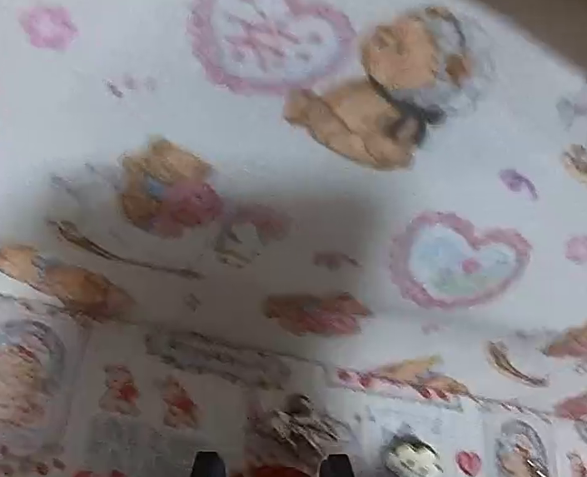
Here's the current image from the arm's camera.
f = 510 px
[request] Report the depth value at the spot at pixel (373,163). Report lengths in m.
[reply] 0.106 m
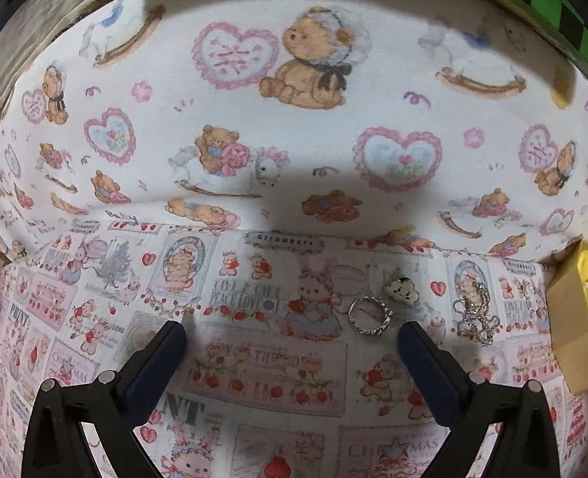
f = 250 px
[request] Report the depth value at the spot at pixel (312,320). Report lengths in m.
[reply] 0.108 m
